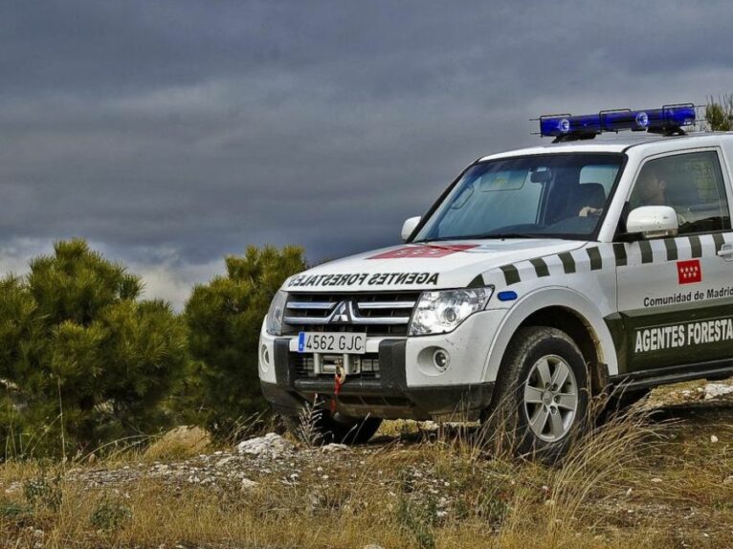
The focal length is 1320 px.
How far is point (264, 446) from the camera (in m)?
8.83
